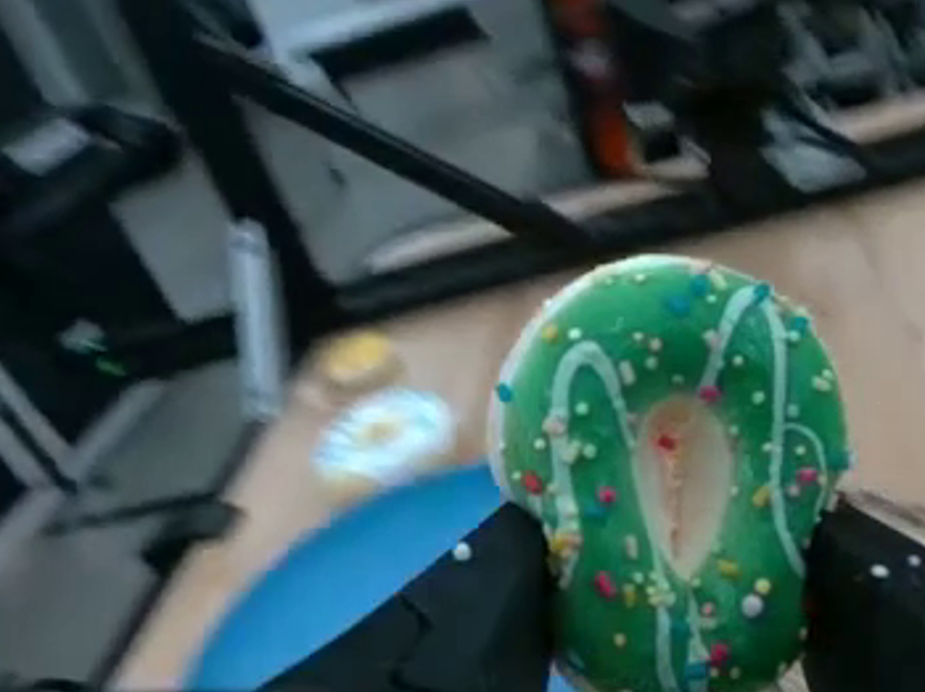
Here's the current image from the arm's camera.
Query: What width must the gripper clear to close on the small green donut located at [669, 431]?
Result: The small green donut located at [669, 431] measures 3.4 cm across.
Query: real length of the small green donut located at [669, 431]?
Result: Taking its longest dimension, the small green donut located at [669, 431] measures about 4.8 cm.
